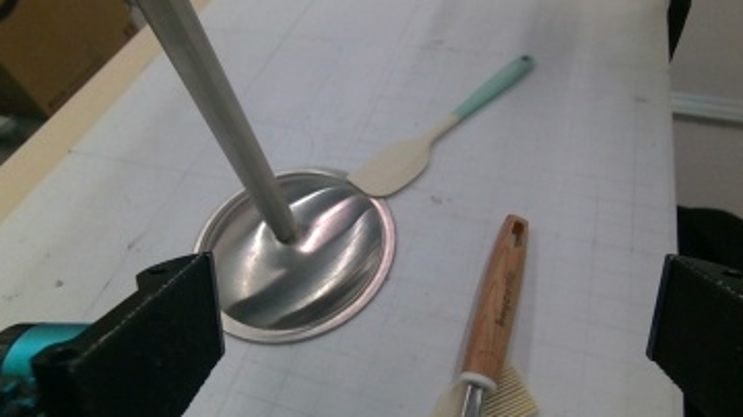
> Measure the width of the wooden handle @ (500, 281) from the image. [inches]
0.8 in
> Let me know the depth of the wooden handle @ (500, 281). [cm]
26.5 cm
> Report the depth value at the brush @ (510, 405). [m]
0.240 m
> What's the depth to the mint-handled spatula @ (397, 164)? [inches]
13.8 in
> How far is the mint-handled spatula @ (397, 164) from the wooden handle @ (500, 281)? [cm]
13.4 cm
